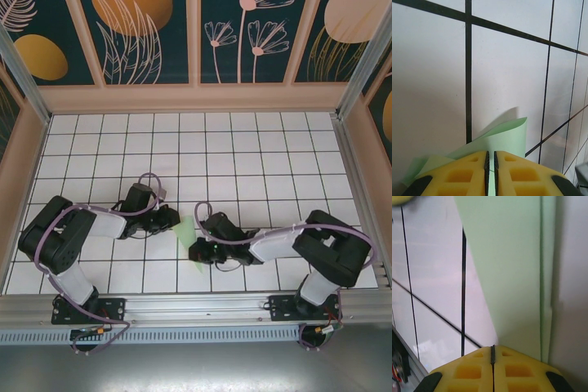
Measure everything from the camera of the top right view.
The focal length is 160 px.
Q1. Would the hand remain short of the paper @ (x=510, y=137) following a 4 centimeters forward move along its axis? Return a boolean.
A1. False

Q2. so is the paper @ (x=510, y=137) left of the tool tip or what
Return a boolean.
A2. False

